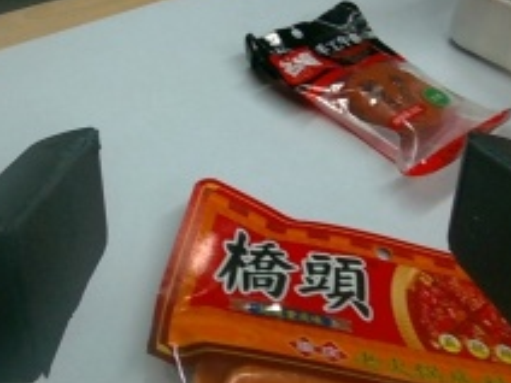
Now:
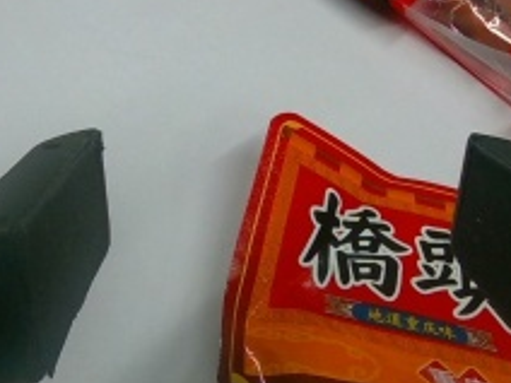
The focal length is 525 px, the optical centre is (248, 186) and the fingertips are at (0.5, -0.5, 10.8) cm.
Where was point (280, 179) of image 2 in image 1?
[201, 223]
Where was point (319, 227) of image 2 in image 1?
[230, 255]
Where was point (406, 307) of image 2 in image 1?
[288, 304]
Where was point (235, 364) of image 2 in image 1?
[161, 339]
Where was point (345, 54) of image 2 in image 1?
[267, 135]
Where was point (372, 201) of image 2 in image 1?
[273, 236]
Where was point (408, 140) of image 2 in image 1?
[308, 194]
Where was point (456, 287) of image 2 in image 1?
[329, 291]
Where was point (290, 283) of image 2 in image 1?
[205, 290]
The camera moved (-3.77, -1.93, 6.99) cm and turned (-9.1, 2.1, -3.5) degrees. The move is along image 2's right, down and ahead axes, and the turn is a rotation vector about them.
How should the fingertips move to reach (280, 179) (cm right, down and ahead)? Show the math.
Match in image 1: (201, 223)
Lens distortion: small
Without the rotation = (201, 223) rotated by (9.1, -2.1, 3.5) degrees = (182, 136)
Parallax in x = 182 - 280 = -98 px
Pixels from centre = 182 - 248 = -66 px
Depth = (focal length × move right - pixels from centre × move ahead) / parallax = (525 × (-3.77) - (-66) × 6.99) / (-98) = (-1979.25 - (-461.34)) / (-98) = -1517.91 / (-98) = 15.5 cm
Right of the camera = (x - centre x) × depth / focal length = (280 - 248) × 15.5 / 525 = 0.9 cm
Down from the camera = (y - centre y) × depth / focal length = (179 - 186) × 15.5 / 525 = -0.2 cm
From the fingertips = (right, down, depth) - fingertips = (0.9, -0.2, 15.5) - (0.5, -0.5, 10.8) = (0.4, 0.3, 4.7) cm
If I closed now, would that point be between the fingertips? no
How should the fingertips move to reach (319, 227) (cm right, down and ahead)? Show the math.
Match in image 1: (230, 255)
Lens distortion: small
Without the rotation = (230, 255) rotated by (9.1, -2.1, 3.5) degrees = (209, 170)
Parallax in x = 209 - 319 = -110 px
Pixels from centre = 209 - 248 = -39 px
Depth = (focal length × move right - pixels from centre × move ahead) / parallax = (525 × (-3.77) - (-39) × 6.99) / (-110) = (-1979.25 - (-272.61)) / (-110) = -1706.64 / (-110) = 15.5 cm
Right of the camera = (x - centre x) × depth / focal length = (319 - 248) × 15.5 / 525 = 2.1 cm
Down from the camera = (y - centre y) × depth / focal length = (227 - 186) × 15.5 / 525 = 1.2 cm
From the fingertips = (right, down, depth) - fingertips = (2.1, 1.2, 15.5) - (0.5, -0.5, 10.8) = (1.6, 1.7, 4.7) cm
If I closed now, would that point be between the fingertips? no
